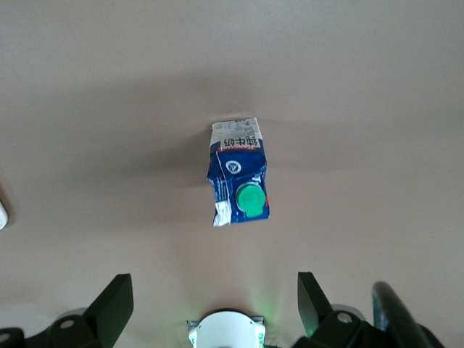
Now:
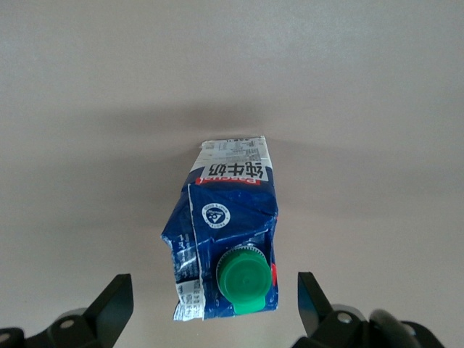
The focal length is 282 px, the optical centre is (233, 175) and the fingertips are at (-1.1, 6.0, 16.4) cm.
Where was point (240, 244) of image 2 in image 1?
[247, 181]
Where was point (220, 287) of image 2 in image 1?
[238, 204]
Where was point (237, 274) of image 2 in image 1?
[247, 196]
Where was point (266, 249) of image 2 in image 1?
[261, 183]
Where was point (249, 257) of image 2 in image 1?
[253, 187]
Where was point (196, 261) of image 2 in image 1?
[226, 190]
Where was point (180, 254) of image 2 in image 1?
[217, 187]
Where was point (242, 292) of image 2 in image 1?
[250, 206]
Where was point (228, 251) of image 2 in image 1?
[241, 185]
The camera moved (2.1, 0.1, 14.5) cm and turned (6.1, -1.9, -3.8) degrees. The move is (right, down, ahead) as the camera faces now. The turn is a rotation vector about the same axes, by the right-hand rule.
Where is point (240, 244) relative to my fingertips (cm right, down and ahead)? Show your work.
Same point in image 1: (247, 181)
Lens distortion: small
Corrected for the turn = (247, 181) rotated by (-6.1, 1.9, 3.8) degrees = (255, 212)
Parallax in y = 212 - 244 = -32 px
Pixels from centre = 212 - 175 = 37 px
Depth = (focal length × move down - pixels from centre × move ahead) / parallax = (282 × 0.1 - 37 × 14.5) / (-32) = (28.2 - 536.5) / (-32) = -508.3 / (-32) = 15.9 cm
Right of the camera = (x - centre x) × depth / focal length = (240 - 233) × 15.9 / 282 = 0.4 cm
Down from the camera = (y - centre y) × depth / focal length = (244 - 175) × 15.9 / 282 = 3.9 cm
Offset = (right, down, depth) - fingertips = (0.4, 3.9, 15.9) - (-1.1, 6.0, 16.4) = (1.5, -2.1, -0.5) cm
Would closing now pinch that exact spot? no
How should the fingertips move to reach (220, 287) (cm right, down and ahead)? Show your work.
Same point in image 1: (238, 204)
Lens distortion: small
Corrected for the turn = (238, 204) rotated by (-6.1, 1.9, 3.8) degrees = (245, 235)
Parallax in y = 235 - 287 = -52 px
Pixels from centre = 235 - 175 = 60 px
Depth = (focal length × move down - pixels from centre × move ahead) / parallax = (282 × 0.1 - 60 × 14.5) / (-52) = (28.2 - 870) / (-52) = -841.8 / (-52) = 16.2 cm
Right of the camera = (x - centre x) × depth / focal length = (220 - 233) × 16.2 / 282 = -0.7 cm
Down from the camera = (y - centre y) × depth / focal length = (287 - 175) × 16.2 / 282 = 6.4 cm
Offset = (right, down, depth) - fingertips = (-0.7, 6.4, 16.2) - (-1.1, 6.0, 16.4) = (0.4, 0.4, -0.2) cm
Would closing now pinch that exact spot? yes
